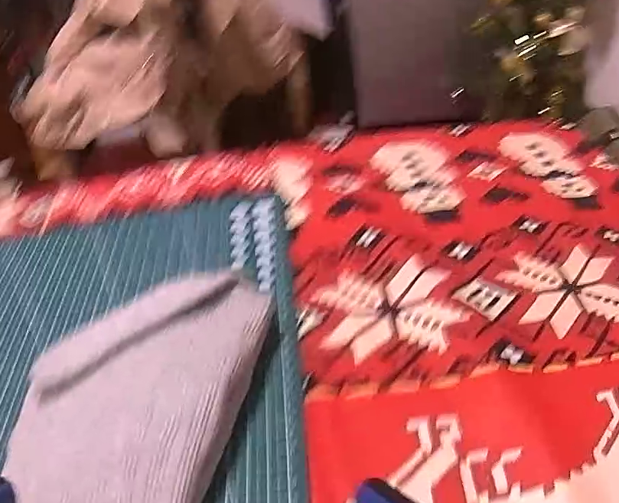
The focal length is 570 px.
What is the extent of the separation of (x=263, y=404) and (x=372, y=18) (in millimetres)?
1456

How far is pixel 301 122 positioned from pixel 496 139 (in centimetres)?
127.9

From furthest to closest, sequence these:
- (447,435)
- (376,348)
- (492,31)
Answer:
(492,31), (376,348), (447,435)

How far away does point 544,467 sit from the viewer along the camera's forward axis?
0.250 meters

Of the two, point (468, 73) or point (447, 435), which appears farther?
point (468, 73)

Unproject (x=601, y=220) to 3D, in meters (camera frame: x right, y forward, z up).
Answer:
(0.236, 0.413, 0.033)

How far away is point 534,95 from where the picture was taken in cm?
137.5

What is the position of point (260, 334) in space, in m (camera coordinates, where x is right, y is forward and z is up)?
(-0.027, 0.314, -0.046)

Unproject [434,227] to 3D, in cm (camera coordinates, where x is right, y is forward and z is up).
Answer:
(9.5, 42.3, 2.0)

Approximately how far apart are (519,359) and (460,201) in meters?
0.171

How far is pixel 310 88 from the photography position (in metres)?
1.756

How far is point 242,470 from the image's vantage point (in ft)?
0.866

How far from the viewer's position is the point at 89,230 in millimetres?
476

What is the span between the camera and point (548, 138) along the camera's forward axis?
535 mm

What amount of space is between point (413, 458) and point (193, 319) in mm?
138

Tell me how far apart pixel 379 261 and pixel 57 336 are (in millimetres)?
228

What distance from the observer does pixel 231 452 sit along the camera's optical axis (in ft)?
0.898

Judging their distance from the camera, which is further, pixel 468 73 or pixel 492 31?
pixel 468 73

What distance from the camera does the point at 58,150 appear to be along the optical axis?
1.094m

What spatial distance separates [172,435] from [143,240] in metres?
0.236

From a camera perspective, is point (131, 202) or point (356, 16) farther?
point (356, 16)

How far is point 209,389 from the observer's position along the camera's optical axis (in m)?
0.268

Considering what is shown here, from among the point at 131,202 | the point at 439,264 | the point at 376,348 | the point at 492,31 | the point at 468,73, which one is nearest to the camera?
the point at 376,348
